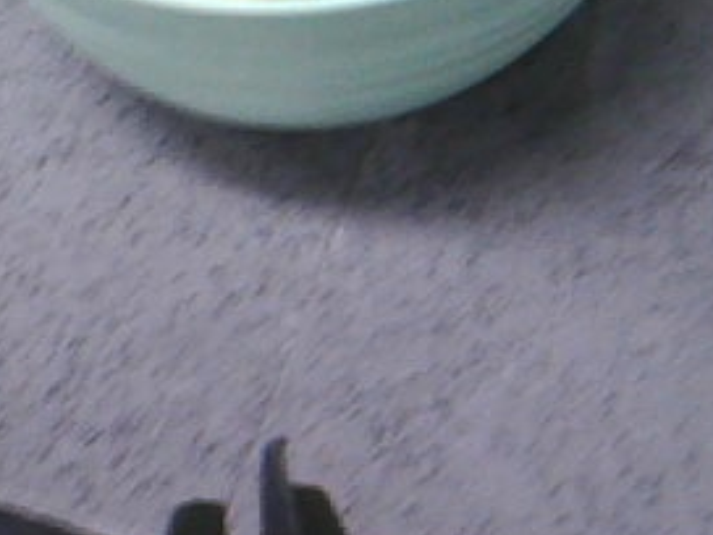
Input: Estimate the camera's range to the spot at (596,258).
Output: 34.0 cm
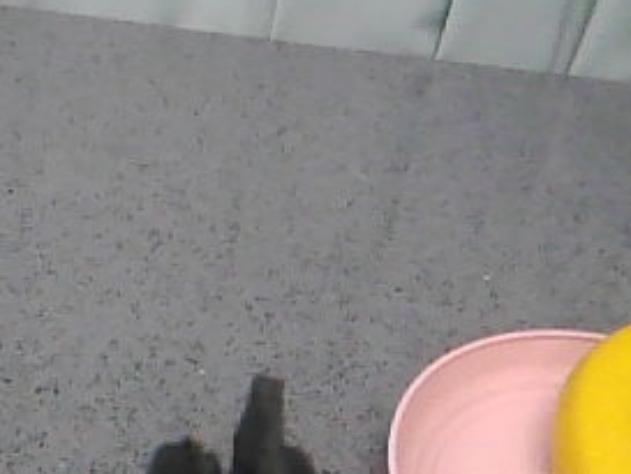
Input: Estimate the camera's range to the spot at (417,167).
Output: 67.8 cm
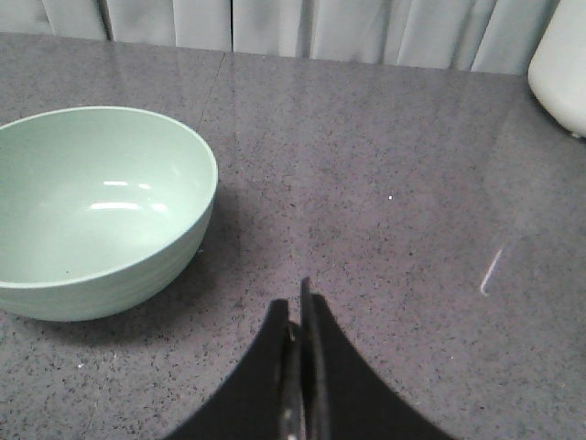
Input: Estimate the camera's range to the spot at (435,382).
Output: 32.7 cm
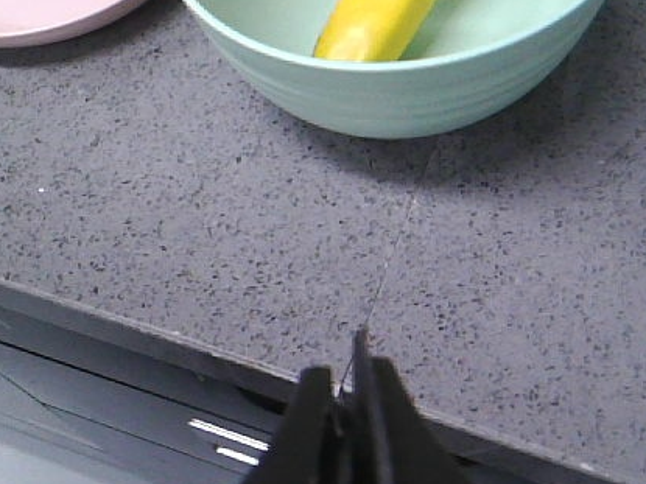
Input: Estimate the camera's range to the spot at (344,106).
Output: 29.0 cm
